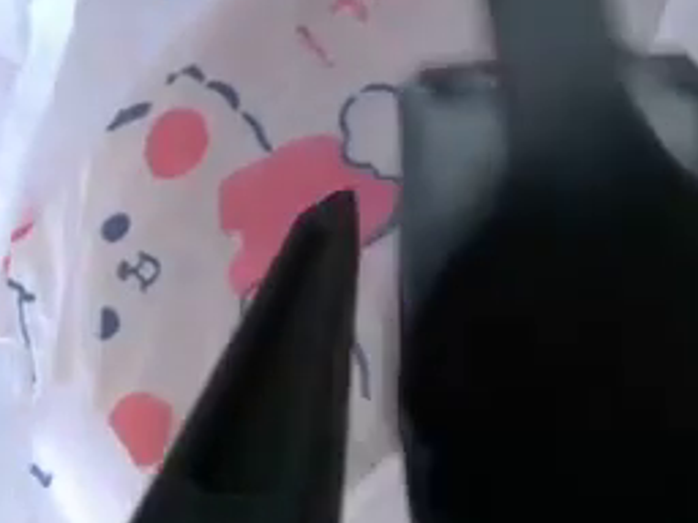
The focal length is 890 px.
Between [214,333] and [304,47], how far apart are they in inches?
2.81

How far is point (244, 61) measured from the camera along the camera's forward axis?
0.211 metres

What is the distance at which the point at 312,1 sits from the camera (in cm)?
21.7

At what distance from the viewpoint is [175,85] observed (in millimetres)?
204

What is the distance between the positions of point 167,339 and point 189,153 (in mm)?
43

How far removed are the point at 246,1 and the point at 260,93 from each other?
0.021 m

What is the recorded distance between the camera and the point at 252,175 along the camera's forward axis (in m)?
0.216

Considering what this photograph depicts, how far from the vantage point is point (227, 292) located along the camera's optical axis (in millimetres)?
214

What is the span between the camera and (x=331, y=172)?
0.702ft

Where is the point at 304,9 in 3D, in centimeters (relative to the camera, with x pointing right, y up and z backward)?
(-1.0, 6.0, -21.6)

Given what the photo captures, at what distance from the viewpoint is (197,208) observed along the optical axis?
0.214m

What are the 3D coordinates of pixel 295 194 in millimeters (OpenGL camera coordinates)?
(-12, 16, -215)

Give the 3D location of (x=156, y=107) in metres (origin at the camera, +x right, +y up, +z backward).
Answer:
(-0.042, 0.034, -0.203)

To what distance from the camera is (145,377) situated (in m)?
0.211

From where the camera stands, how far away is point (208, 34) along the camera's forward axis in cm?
20.3
